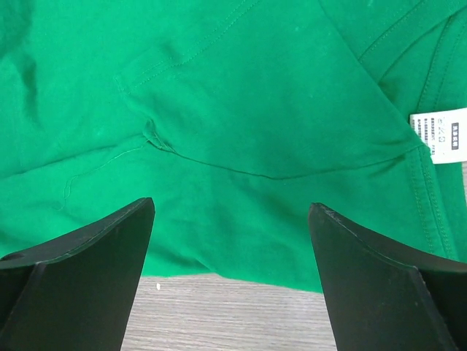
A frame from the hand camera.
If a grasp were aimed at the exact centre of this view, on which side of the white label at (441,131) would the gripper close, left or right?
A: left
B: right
A

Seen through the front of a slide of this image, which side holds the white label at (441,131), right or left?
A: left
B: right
B

